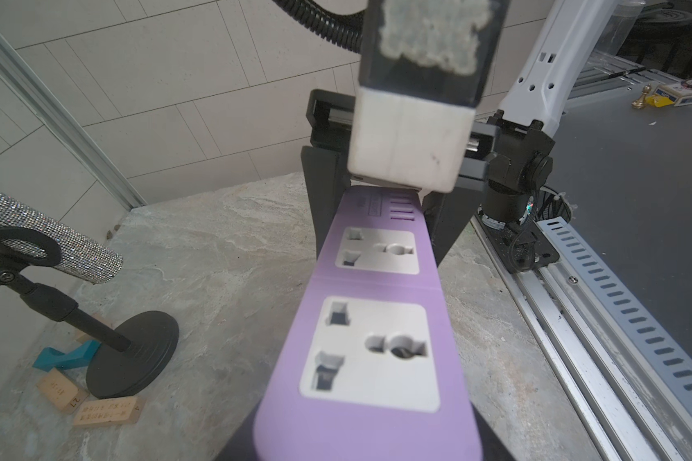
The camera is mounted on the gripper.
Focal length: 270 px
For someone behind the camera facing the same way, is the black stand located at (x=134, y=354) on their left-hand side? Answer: yes
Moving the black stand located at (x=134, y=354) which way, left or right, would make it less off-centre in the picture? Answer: right
